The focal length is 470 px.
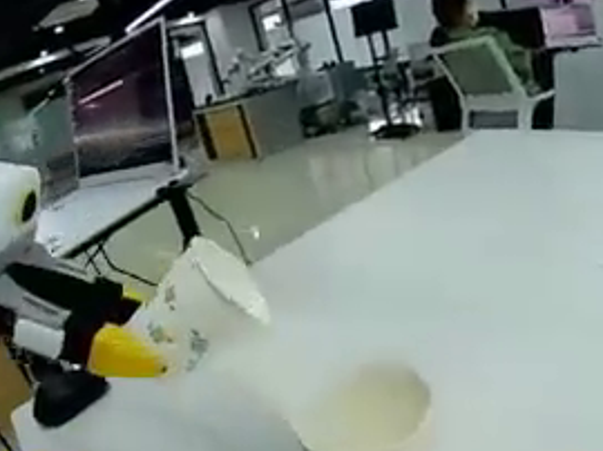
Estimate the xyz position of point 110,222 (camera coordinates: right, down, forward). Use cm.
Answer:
(-25.6, -0.6, 59.6)

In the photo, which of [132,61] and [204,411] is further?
[132,61]

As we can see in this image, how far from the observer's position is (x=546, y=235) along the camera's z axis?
22.53 inches

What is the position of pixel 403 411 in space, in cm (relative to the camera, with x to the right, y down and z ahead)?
(5.3, 9.8, 22.9)

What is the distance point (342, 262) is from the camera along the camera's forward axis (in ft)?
2.144

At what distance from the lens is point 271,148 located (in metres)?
4.815

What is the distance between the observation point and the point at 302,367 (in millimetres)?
453

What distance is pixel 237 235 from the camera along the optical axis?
114.09 inches

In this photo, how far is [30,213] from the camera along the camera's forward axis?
0.921 ft

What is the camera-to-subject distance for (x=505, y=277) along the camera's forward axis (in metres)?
0.506

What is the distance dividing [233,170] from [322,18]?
2.267m

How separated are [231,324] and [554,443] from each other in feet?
0.809

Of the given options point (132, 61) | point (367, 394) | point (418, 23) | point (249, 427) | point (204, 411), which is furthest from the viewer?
point (418, 23)

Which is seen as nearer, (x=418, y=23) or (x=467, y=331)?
(x=467, y=331)

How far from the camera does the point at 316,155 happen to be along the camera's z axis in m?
4.423

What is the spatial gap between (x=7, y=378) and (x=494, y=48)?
246.4 centimetres

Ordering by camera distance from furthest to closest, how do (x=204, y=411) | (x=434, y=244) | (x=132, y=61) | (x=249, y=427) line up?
(x=132, y=61) > (x=434, y=244) > (x=204, y=411) > (x=249, y=427)

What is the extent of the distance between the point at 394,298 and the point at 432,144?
11.542 ft

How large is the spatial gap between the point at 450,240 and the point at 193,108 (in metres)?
5.421

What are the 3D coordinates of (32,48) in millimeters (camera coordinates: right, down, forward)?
(-3417, -2289, 4983)

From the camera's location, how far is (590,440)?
0.268 m

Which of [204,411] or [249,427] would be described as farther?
[204,411]

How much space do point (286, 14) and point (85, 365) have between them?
5.887 m
